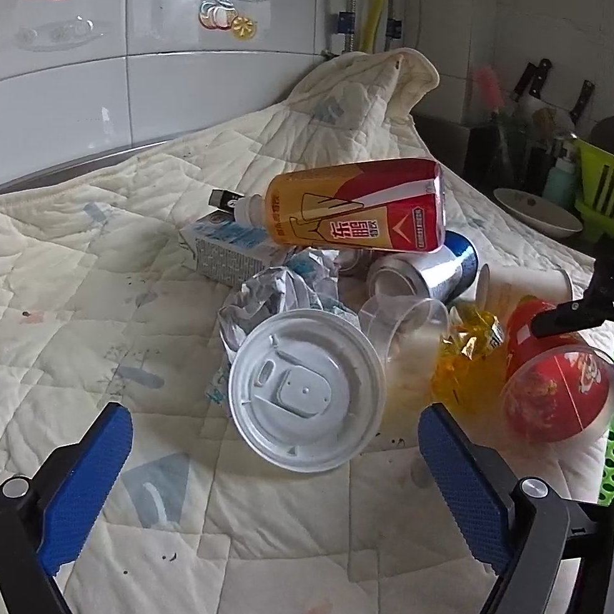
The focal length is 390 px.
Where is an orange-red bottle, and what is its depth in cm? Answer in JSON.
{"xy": [360, 203], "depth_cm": 27.1}
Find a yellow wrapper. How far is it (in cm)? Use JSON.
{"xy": [465, 348], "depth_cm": 22.2}
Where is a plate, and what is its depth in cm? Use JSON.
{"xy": [535, 210], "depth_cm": 61.1}
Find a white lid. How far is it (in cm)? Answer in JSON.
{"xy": [304, 391], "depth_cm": 22.7}
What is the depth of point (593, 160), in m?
0.47
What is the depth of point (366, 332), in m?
0.27
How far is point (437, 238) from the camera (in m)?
0.26
